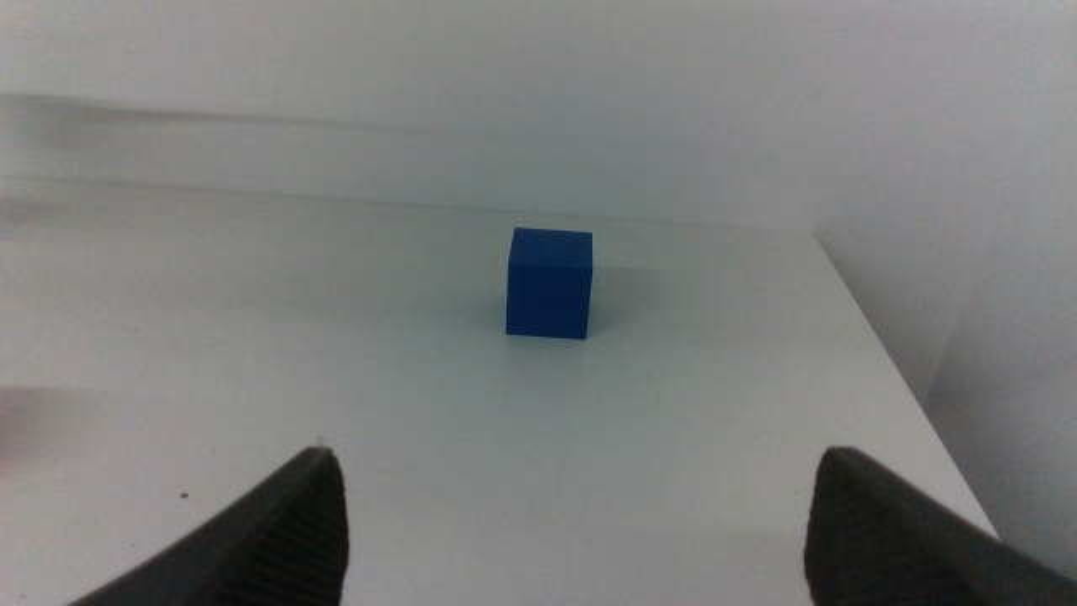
Give me the width of the blue cube, please. (Unit: inches) -> About 2.0 inches.
